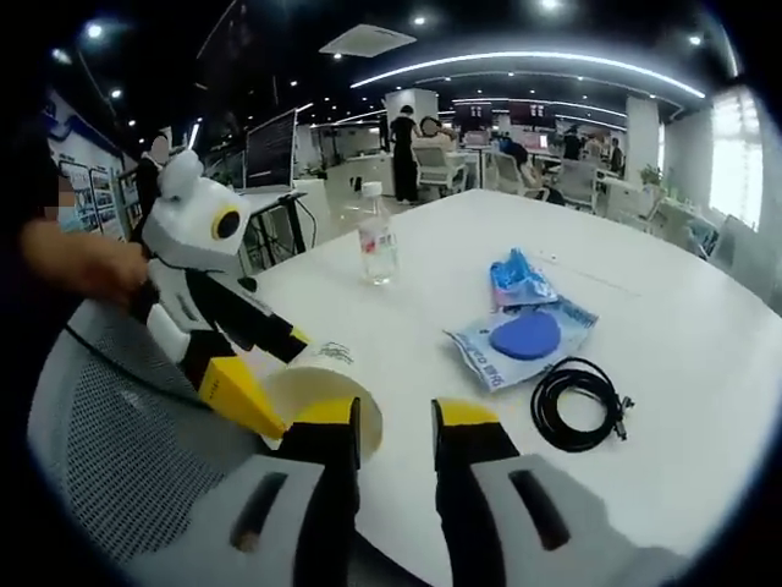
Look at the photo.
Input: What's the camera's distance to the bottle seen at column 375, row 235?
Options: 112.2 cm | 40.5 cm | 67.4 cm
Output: 40.5 cm
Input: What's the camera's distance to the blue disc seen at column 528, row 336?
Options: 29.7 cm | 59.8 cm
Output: 29.7 cm
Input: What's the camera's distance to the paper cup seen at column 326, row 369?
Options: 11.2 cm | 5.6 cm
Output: 11.2 cm
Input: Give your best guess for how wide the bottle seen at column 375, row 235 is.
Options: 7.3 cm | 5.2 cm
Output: 5.2 cm
